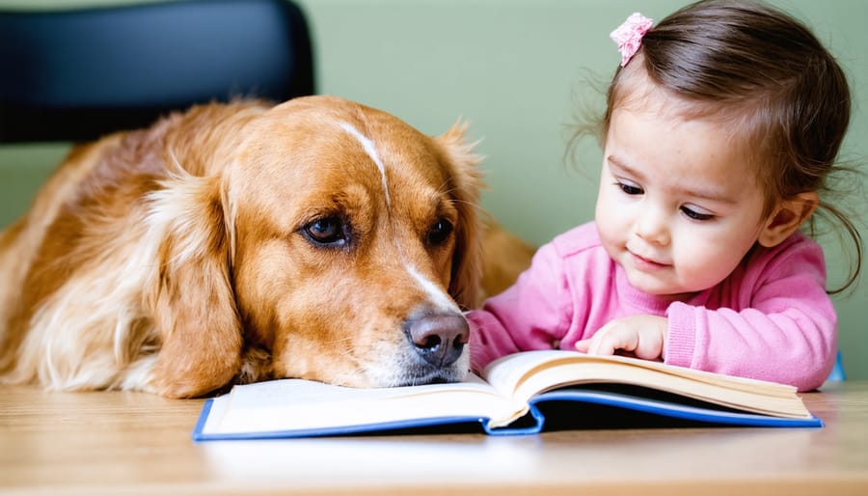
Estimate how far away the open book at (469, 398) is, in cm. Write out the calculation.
Edges: (203, 406), (798, 390)
Physical size ≈ 32.5 cm
Size in pixels = √((798 - 203)² + (406 - 390)²) = 595 px
Focal length ≈ 1580 px
Depth = focal length · physical size / size in pixels = 1580 · 32.5 / 595 = 86.3 cm
